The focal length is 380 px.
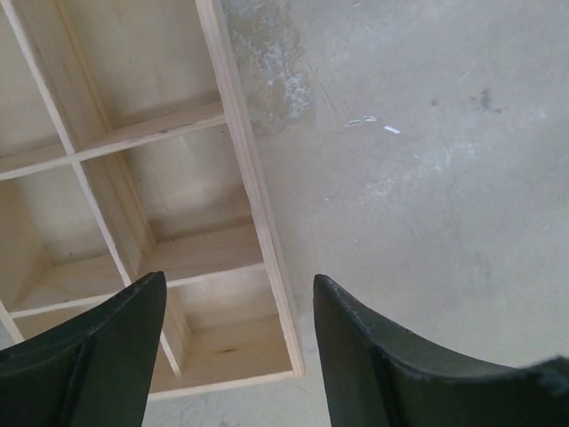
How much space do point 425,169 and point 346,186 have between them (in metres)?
0.048

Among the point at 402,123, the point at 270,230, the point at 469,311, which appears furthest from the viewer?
the point at 469,311

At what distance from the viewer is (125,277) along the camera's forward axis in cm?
19.8

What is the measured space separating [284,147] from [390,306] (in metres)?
0.138

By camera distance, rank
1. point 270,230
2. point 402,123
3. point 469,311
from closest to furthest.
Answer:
point 270,230
point 402,123
point 469,311

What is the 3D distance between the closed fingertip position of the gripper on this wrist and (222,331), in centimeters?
14.0

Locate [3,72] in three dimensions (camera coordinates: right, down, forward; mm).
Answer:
(-157, -79, 202)

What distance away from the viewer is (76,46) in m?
0.196

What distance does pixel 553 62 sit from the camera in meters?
0.217

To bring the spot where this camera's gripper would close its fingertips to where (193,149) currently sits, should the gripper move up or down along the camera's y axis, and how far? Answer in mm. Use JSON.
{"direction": "up", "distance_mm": 63}

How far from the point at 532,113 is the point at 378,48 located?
0.098 m

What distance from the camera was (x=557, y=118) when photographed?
230 mm

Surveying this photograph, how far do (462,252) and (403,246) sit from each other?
4.0 centimetres

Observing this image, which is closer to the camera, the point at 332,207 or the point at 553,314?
the point at 332,207

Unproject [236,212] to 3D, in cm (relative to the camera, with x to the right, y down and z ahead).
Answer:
(-3.1, -0.1, 24.2)

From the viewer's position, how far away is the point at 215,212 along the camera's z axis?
0.241 m

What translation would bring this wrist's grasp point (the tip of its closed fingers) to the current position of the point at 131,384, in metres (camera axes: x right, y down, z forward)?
(-0.024, 0.021, -0.047)

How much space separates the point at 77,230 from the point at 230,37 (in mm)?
155

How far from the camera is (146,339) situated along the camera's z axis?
0.114 meters

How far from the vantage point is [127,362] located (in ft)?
0.322

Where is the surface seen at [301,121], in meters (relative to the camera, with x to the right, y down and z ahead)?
(0.009, -0.053, 0.222)

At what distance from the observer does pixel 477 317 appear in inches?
11.19

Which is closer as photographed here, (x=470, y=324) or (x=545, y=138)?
(x=545, y=138)

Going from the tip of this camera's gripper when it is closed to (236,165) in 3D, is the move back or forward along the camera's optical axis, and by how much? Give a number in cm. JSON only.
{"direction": "forward", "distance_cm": 8.3}

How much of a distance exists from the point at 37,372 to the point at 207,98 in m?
0.180

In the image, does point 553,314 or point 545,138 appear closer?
point 545,138

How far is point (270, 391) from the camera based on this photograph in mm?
305
